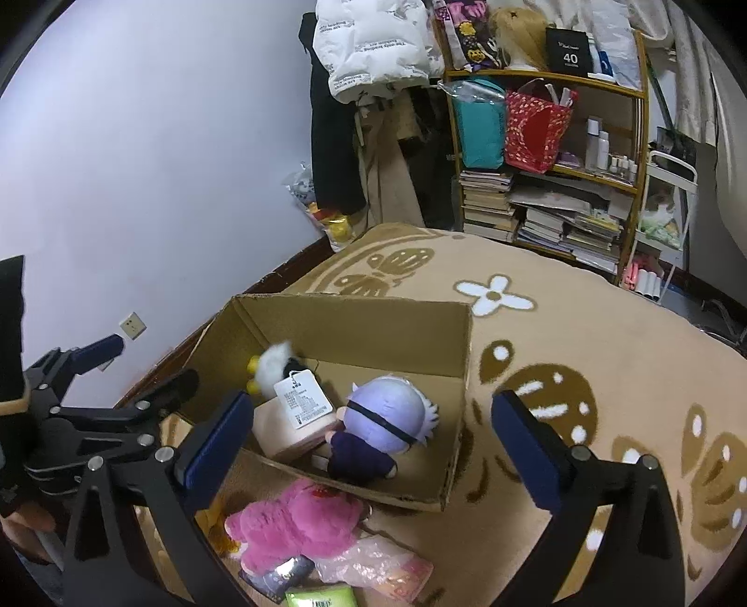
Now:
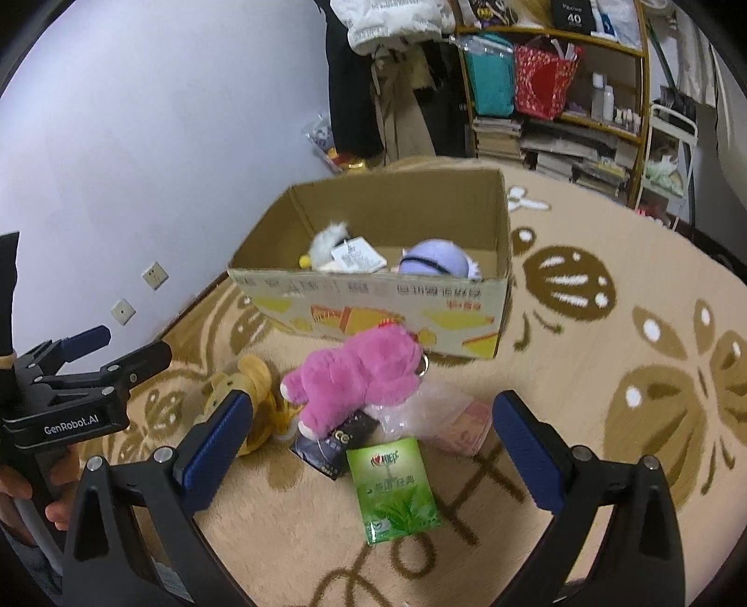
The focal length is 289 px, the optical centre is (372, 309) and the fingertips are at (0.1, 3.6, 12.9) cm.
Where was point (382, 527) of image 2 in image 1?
out of view
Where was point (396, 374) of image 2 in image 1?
[330, 537]
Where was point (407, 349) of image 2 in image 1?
[341, 518]
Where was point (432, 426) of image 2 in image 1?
[366, 579]
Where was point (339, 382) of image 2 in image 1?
[273, 540]
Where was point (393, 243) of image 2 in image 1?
[350, 362]
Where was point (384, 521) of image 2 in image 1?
out of view
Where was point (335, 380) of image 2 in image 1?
[270, 539]
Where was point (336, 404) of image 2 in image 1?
[272, 556]
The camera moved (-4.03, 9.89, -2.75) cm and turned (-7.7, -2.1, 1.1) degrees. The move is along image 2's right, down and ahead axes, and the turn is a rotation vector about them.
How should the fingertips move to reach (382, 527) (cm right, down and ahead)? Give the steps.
Same point in image 1: out of view, so can't triangulate
Depth by eye ≈ 15.4 cm
Right of the camera ≈ 0.7 cm
Down from the camera ≈ 14.8 cm
Offset = (right, down, depth) - fingertips = (0.7, 14.8, 15.4) - (0.1, 3.6, 12.9) = (0.6, 11.2, 2.5) cm
Between the fingers? no
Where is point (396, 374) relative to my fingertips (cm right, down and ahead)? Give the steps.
Same point in image 1: (330, 537)
Lens distortion: too large to triangulate
Depth by eye ≈ 21.2 cm
Right of the camera = (x - centre x) · depth / focal length = (396 - 372) · 21.2 / 289 = 1.8 cm
Down from the camera = (y - centre y) · depth / focal length = (374 - 309) · 21.2 / 289 = 4.8 cm
Offset = (right, down, depth) - fingertips = (1.8, 4.8, 21.2) - (0.1, 3.6, 12.9) = (1.7, 1.2, 8.3) cm
Between the fingers? no
